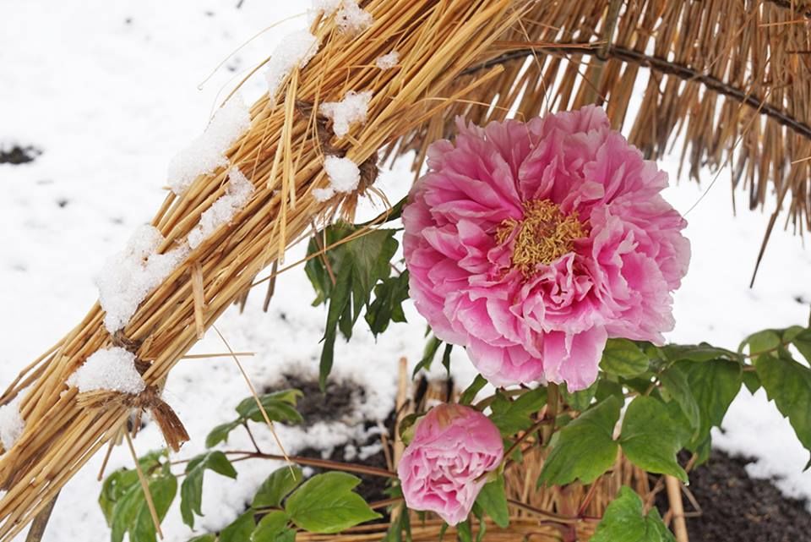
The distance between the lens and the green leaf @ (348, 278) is 822 mm.
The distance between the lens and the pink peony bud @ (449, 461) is 762 mm.
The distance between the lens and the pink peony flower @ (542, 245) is 700 mm.
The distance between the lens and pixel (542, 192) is 713 mm.
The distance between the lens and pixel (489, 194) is 707 mm.
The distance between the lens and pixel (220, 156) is 667 mm.
